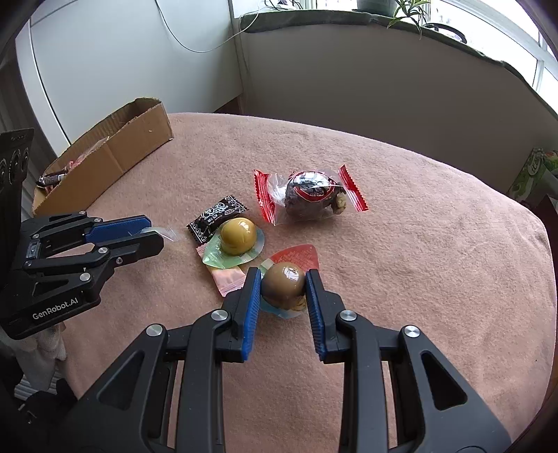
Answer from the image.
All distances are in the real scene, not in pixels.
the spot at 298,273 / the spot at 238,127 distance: 9 inches.
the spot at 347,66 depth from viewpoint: 19 inches.
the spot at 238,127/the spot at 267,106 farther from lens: The spot at 267,106.
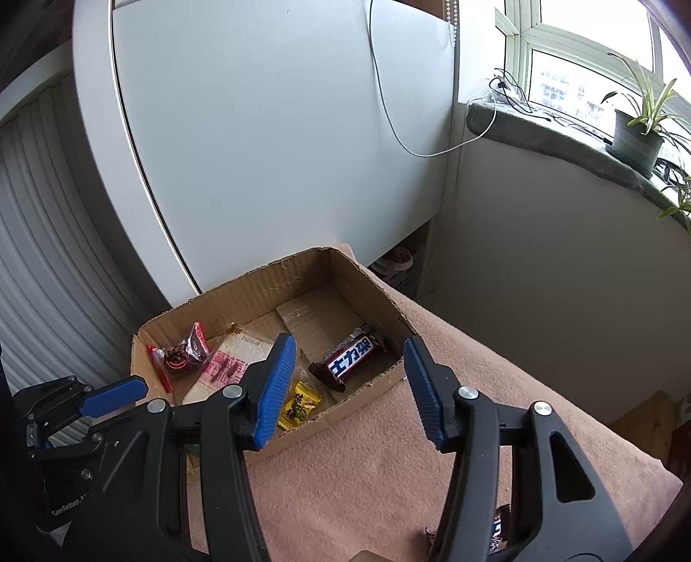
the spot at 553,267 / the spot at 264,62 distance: 27 inches.
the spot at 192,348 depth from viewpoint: 9 inches.
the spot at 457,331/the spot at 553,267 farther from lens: The spot at 553,267.
